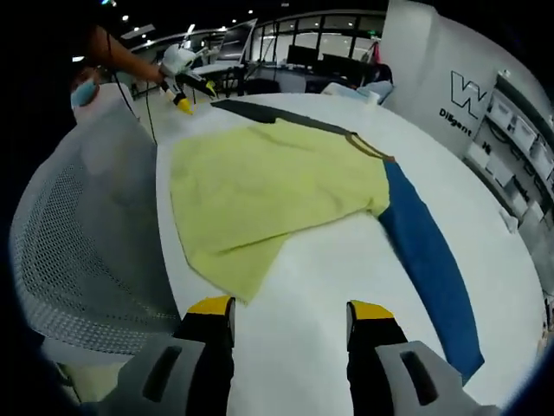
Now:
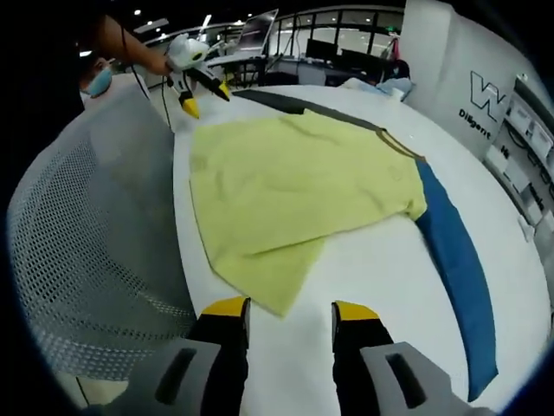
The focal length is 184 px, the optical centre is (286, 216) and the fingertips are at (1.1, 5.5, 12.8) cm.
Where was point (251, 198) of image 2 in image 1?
[223, 201]
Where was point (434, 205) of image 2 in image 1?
[400, 202]
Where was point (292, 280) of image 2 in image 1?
[257, 272]
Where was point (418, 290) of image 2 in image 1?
[381, 282]
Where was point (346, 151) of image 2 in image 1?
[314, 155]
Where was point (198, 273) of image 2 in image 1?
[177, 269]
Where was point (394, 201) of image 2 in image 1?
[355, 199]
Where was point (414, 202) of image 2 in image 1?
[374, 200]
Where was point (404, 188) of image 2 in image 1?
[370, 187]
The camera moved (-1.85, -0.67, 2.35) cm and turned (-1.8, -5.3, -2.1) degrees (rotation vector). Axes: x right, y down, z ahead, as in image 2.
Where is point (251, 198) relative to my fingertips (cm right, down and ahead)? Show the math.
In image 1: (223, 201)
Lens distortion: small
Without the rotation = (223, 201) rotated by (1.8, 5.3, 2.1) degrees = (242, 194)
Parallax in x = 242 - 251 = -9 px, too small to triangulate
Depth by eye ≈ 20.1 cm
Right of the camera ≈ -3.9 cm
Down from the camera ≈ -2.1 cm
From the fingertips = (right, down, depth) - fingertips = (-3.9, -2.1, 20.1) - (1.1, 5.5, 12.8) = (-5.0, -7.6, 7.3) cm
Between the fingers? no
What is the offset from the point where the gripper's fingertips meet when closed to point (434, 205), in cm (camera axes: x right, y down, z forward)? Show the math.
In image 1: (400, 202)
Lens distortion: too large to triangulate
Depth by eye ≈ 21.5 cm
Right of the camera ≈ 22.8 cm
Down from the camera ≈ -1.7 cm
From the fingertips = (right, down, depth) - fingertips = (22.8, -1.7, 21.5) - (1.1, 5.5, 12.8) = (21.7, -7.2, 8.7) cm
Between the fingers? no
